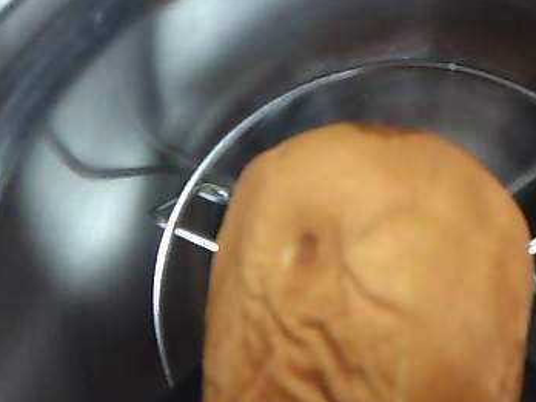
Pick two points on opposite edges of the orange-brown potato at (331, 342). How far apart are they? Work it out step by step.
Physical size ≈ 4.1 cm
Endpoints: (207, 342), (524, 342)
Apparent size = 524 - 207 = 317 px
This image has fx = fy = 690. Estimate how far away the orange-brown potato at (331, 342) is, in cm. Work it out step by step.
Depth = focal length * physical size / apparent size = 690 * 4.1 / 317 = 8.9 cm
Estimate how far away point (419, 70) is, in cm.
15.9
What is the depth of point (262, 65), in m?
0.15
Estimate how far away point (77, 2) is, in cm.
10.6
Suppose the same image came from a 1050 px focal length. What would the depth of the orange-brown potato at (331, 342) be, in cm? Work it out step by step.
Depth = focal length * physical size / apparent size = 1050 * 4.1 / 317 = 13.6 cm
